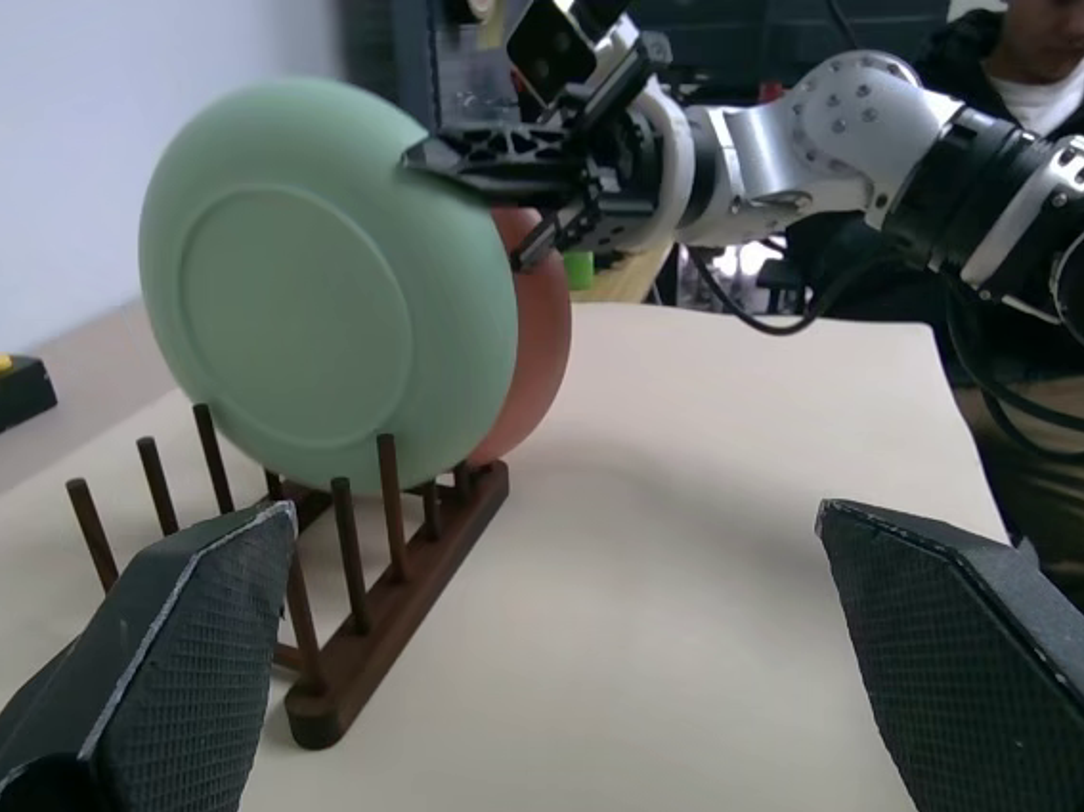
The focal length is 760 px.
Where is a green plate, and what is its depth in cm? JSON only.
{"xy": [327, 287], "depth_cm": 29.6}
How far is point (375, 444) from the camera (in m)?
0.329
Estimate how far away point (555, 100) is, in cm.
32.4
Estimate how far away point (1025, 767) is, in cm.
6.4
